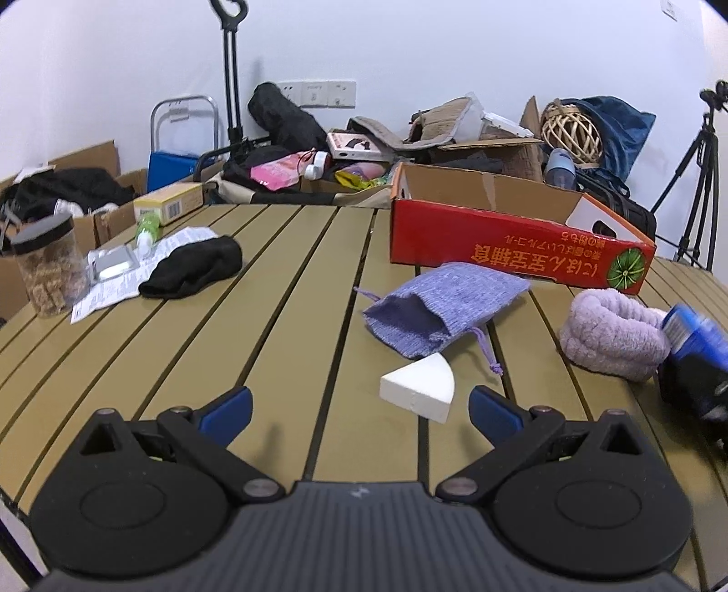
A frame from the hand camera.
- Give a pixel on a slatted tan worktop, and its distance along the optical axis in cm.
= <291, 292>, 32.1 cm
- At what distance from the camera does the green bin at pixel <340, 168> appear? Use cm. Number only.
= no green bin visible
- Determine whether the white foam wedge is narrower than 2 cm. (Y/N)
= N
